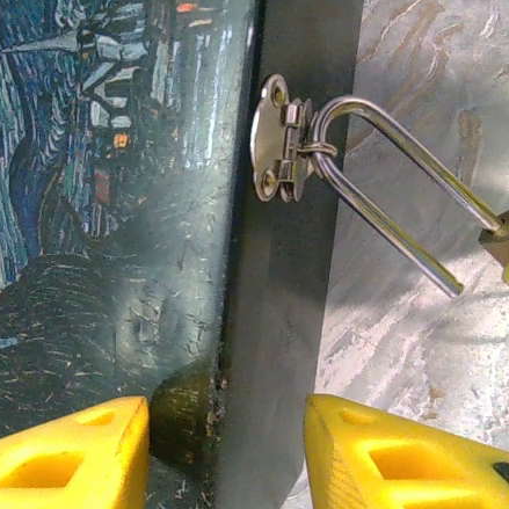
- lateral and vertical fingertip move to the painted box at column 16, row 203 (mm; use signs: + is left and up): (+48, +37)
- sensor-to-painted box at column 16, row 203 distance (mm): 103
